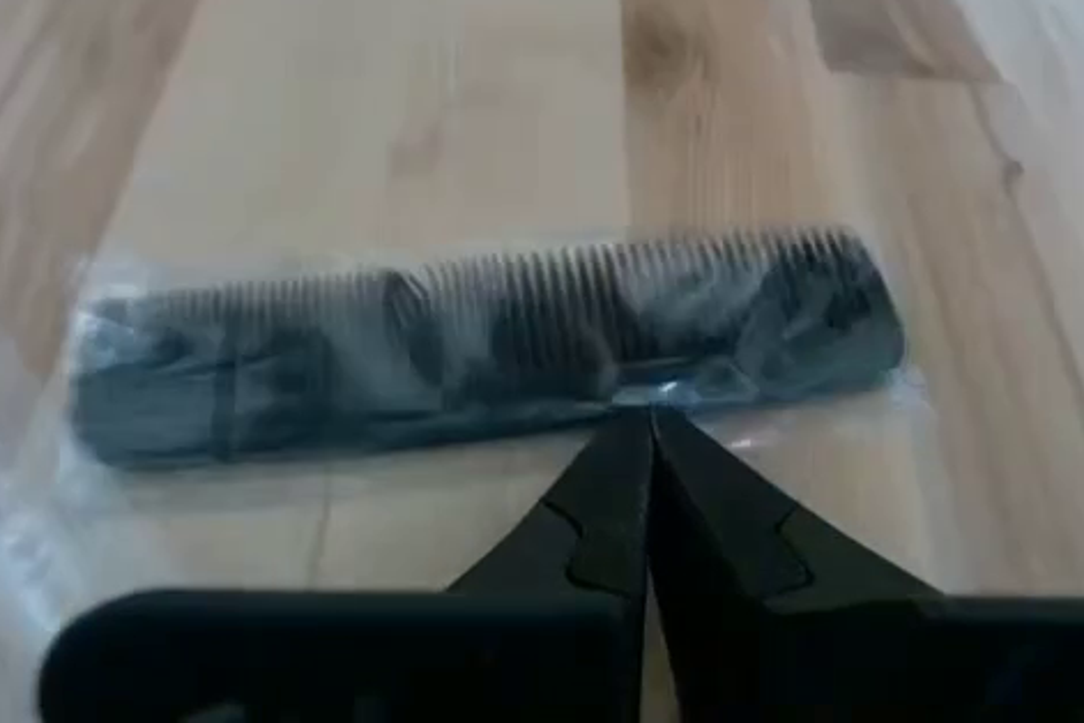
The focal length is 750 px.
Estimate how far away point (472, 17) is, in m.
0.152
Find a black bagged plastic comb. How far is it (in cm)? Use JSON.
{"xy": [486, 346], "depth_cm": 11.4}
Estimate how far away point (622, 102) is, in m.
0.144
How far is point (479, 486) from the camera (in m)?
0.104
